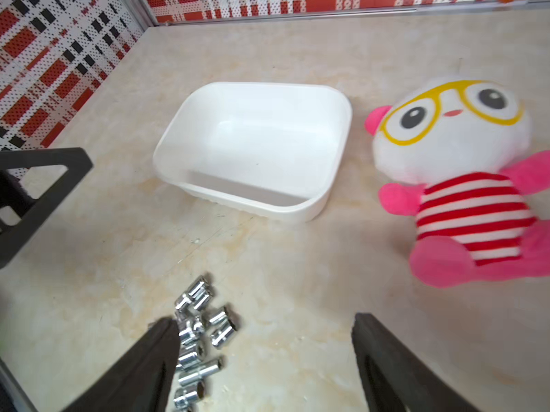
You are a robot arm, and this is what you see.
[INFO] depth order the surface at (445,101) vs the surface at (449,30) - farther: the surface at (449,30)
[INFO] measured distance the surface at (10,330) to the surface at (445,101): 607 millimetres
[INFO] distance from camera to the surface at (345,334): 234 millimetres
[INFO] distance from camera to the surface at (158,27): 628 millimetres
